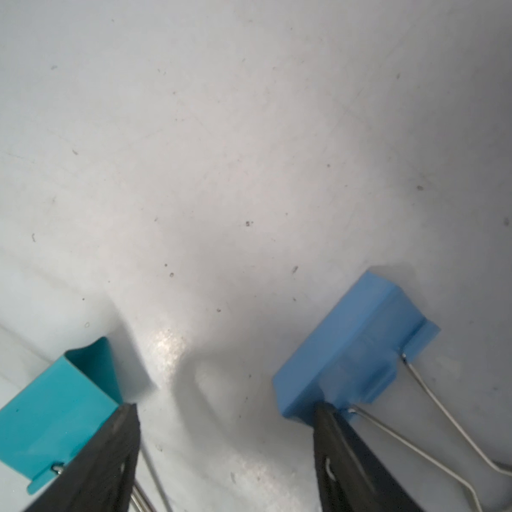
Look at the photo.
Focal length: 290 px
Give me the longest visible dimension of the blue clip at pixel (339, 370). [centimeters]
5.1 cm end to end.
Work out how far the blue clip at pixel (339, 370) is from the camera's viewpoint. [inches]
It's roughly 3.6 in from the lens.
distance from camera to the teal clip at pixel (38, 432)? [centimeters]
10.6 cm from the camera.
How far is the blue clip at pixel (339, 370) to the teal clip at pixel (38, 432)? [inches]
Around 4.3 in.
